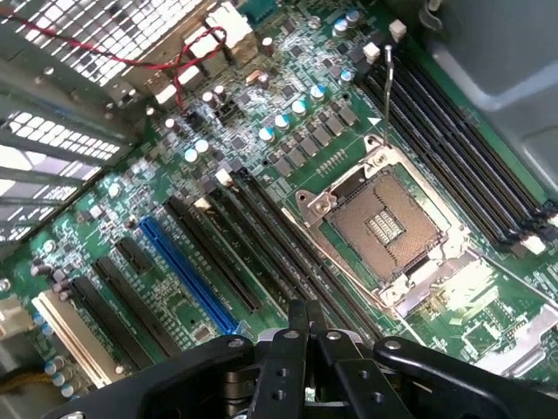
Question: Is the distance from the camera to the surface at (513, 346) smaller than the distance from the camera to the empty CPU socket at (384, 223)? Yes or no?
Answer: Yes

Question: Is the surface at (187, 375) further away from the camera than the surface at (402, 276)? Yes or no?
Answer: No

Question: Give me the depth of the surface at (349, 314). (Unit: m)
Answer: 0.216 meters

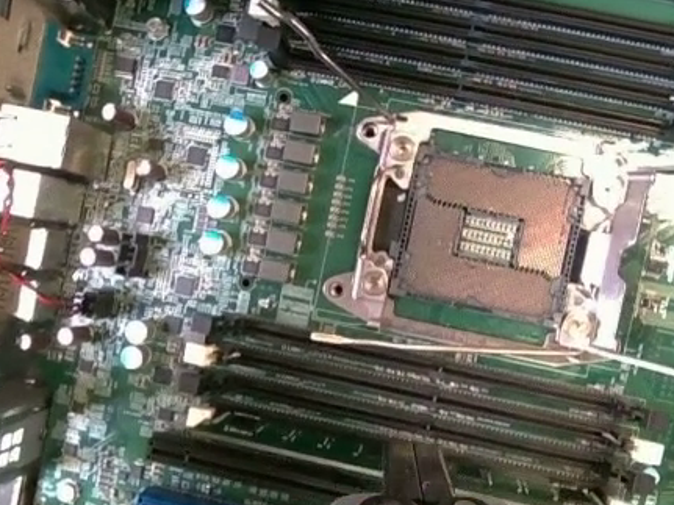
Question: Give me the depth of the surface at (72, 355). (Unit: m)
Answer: 0.228 meters

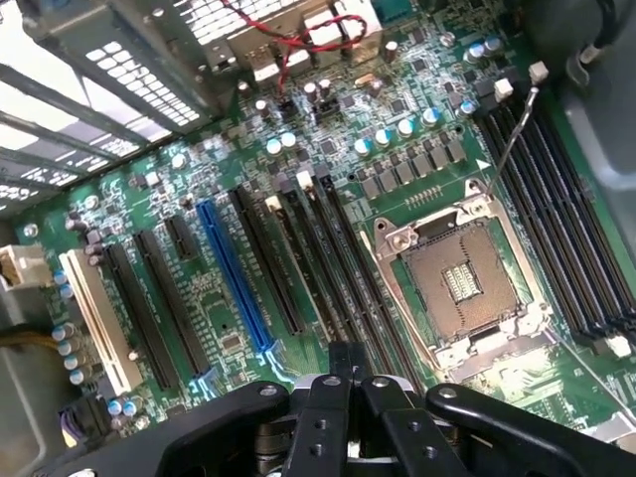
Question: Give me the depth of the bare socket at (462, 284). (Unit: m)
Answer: 0.221 meters

